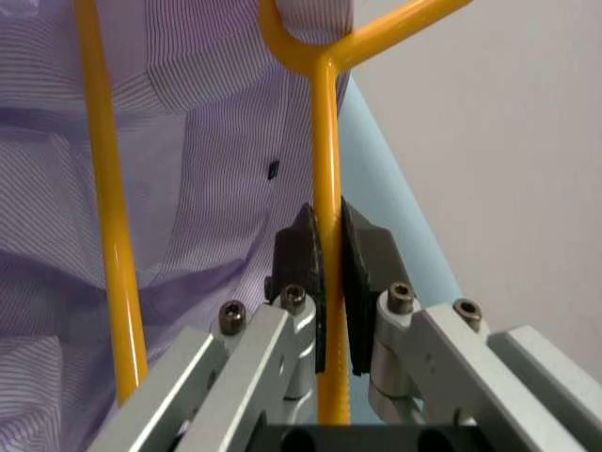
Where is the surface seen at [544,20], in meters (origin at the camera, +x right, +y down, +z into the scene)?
(0.455, -0.286, 0.551)

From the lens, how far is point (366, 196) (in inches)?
19.94

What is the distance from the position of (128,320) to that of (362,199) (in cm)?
43.1

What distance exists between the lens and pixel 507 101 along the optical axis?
574mm

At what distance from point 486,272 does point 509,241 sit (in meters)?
0.061

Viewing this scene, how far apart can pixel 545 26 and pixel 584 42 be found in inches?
2.66

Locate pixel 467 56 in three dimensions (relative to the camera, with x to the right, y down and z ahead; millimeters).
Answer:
(333, -250, 585)

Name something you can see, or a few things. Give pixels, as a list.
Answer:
- hanger [325,198]

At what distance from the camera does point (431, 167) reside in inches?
24.14

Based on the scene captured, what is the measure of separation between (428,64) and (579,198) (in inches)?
13.23

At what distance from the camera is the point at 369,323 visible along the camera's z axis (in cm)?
9.2

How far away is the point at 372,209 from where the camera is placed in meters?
0.509

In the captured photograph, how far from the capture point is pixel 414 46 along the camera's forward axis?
0.606m

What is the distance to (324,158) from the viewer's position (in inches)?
4.78

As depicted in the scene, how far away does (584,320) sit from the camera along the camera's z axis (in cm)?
56.6
